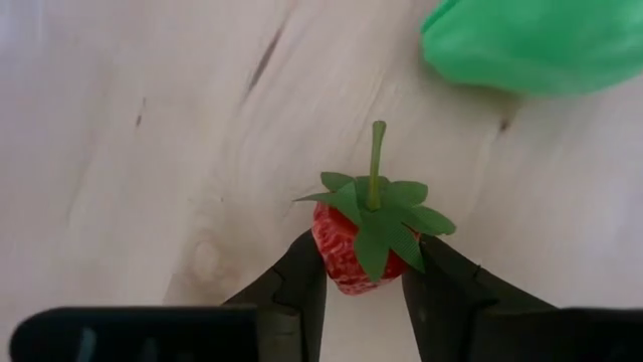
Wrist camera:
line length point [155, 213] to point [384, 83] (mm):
96
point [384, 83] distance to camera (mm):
111
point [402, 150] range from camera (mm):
112
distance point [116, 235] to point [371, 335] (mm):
102
